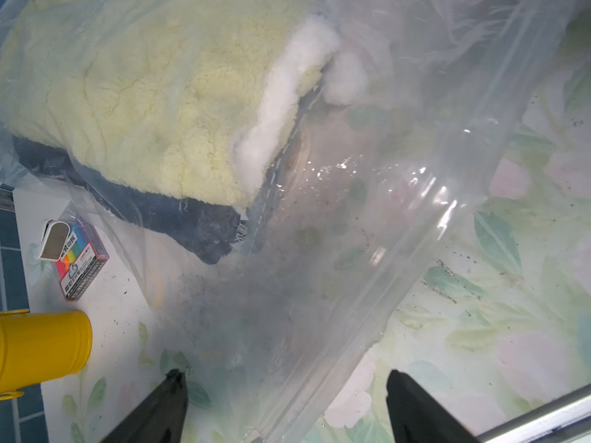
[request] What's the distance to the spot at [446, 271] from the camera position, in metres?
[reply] Roughly 0.227 m from the viewpoint.
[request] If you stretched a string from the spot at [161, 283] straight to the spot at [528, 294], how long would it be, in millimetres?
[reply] I'd say 397 mm.
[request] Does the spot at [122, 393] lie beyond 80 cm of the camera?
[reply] no
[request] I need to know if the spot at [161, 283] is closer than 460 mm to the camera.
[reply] yes
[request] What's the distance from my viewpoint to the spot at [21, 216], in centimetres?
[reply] Estimated at 49.6 cm.
